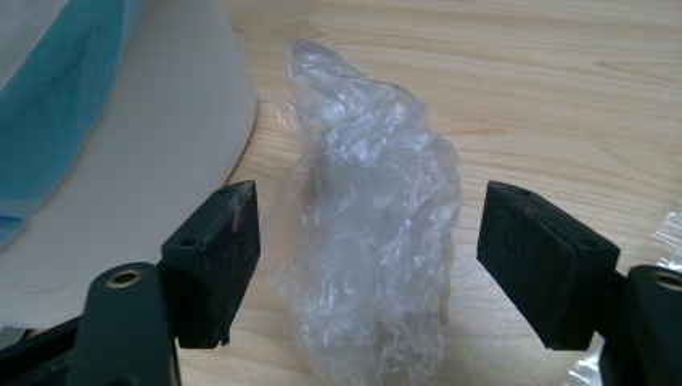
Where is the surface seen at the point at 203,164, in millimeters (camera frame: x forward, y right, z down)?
(166, -65, -13)

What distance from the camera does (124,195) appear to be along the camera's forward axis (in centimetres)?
13.1

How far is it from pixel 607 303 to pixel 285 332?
0.112 m

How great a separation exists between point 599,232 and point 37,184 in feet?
0.664

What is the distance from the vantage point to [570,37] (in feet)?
0.683

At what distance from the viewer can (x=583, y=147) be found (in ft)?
0.548

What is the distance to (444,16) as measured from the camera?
238 mm

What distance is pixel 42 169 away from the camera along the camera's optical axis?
0.102 metres

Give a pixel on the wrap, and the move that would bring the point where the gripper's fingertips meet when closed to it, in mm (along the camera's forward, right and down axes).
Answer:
(370, 242), offset (26, 3, 13)

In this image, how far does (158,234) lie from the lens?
15.3 cm

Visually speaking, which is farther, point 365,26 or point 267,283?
point 365,26

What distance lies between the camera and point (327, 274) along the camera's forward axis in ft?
0.438

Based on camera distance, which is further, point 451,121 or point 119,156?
point 451,121

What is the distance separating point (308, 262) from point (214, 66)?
0.098 m

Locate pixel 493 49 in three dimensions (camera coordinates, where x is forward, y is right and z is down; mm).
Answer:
(214, 94, -88)

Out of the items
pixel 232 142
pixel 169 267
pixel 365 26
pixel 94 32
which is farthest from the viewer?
pixel 365 26

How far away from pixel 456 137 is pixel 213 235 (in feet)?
0.476

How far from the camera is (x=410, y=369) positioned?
10.8 cm
